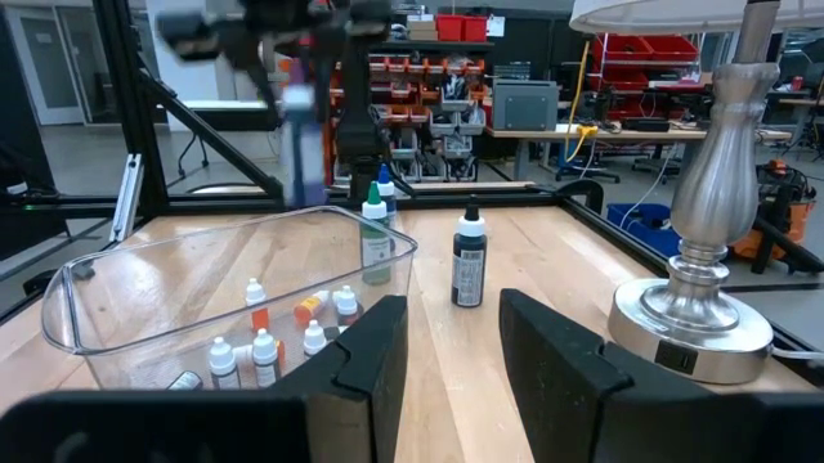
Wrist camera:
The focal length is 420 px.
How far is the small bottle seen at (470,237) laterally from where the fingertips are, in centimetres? right: 4.6 cm
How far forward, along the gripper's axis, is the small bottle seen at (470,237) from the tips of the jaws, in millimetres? roughly 290 mm
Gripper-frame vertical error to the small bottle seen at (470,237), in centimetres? down: 9.3 cm
